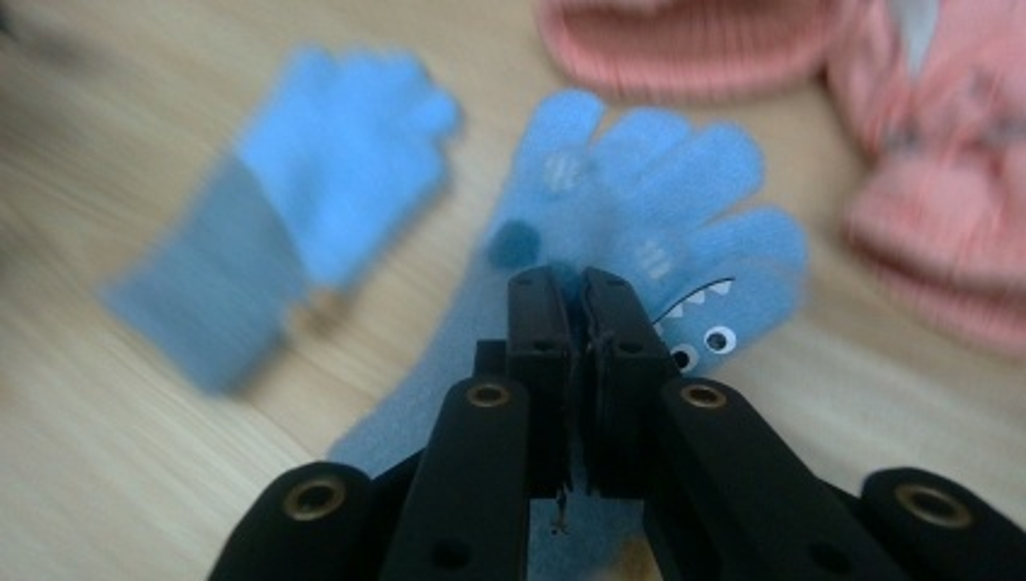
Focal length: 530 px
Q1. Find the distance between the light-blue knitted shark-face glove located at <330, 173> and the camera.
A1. 178 millimetres

